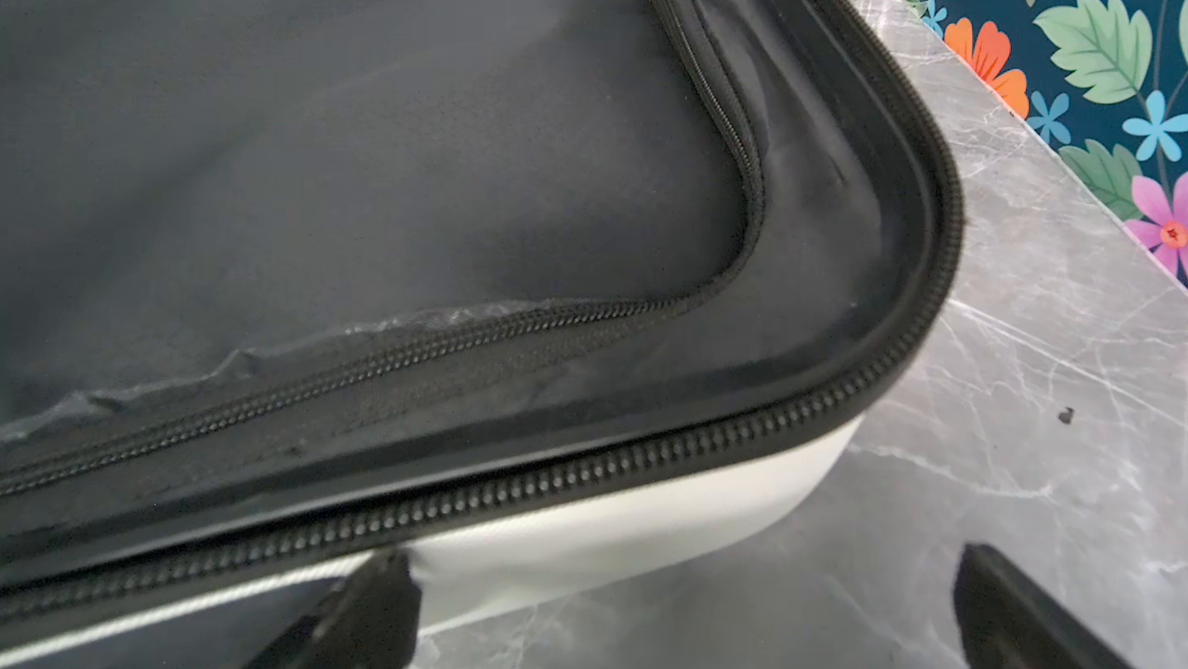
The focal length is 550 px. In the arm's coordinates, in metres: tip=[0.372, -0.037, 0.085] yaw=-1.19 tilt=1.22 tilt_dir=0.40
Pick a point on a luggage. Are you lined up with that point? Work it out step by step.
Luggage: pixel (322, 122)
Spot straight below the gripper: (688, 660)
Gap right in the picture ≈ -0.093 m
Gap up in the picture ≈ 0.102 m
Picture right, in the arm's axes = (cos(yaw), sin(yaw)) = (cos(-1.19), sin(-1.19)) = (0.372, -0.928)
Picture up, in the arm's axes = (-sin(yaw), cos(yaw)) = (0.928, 0.372)
Move = gap right · picture right + gap up · picture up = -0.093 · (0.372, -0.928) + 0.102 · (0.928, 0.372) = (0.060, 0.124) m
Target = tip + move = (0.372, -0.037) + (0.060, 0.124) = (0.432, 0.087) m
Distance to move = √(0.060² + 0.124²) = 0.138 m
Lined up (within 0.02 m)? 0.138 ≥ 0.02, so no
